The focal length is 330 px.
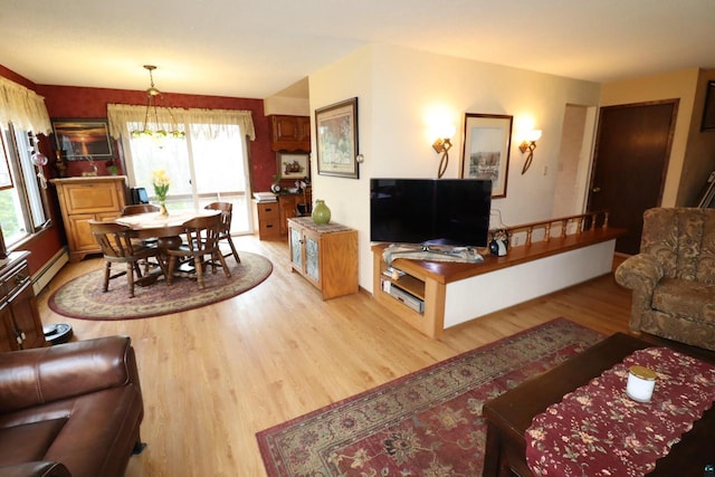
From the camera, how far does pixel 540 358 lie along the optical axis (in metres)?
2.48

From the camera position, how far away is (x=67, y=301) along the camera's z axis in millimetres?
3518

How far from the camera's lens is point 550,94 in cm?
421

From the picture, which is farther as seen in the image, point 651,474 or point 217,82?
point 217,82

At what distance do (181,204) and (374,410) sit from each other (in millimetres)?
5274

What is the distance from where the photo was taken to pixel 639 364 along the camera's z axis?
1.59m

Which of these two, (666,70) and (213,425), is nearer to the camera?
(213,425)

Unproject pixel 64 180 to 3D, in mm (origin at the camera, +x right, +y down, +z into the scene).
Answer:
(-3956, -784, 4516)

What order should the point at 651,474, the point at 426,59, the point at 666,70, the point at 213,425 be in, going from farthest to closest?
the point at 666,70 → the point at 426,59 → the point at 213,425 → the point at 651,474

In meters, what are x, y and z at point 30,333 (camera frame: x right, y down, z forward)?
(-2.18, 0.63, 2.23)

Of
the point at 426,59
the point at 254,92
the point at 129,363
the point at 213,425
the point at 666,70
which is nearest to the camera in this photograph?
the point at 129,363

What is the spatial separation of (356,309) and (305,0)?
8.37ft

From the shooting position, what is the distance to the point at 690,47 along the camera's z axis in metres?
3.15

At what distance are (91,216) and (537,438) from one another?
5779 mm

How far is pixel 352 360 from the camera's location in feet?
8.23

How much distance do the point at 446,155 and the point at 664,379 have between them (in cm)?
258

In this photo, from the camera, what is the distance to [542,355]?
2.51m

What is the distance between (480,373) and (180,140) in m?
5.66

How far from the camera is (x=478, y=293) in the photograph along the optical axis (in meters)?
2.96

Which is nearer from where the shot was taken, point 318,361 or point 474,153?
point 318,361

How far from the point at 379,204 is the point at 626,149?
399 cm

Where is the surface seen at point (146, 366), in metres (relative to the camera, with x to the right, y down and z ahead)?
(-1.53, 0.94, 2.44)

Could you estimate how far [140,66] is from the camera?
3.78 metres
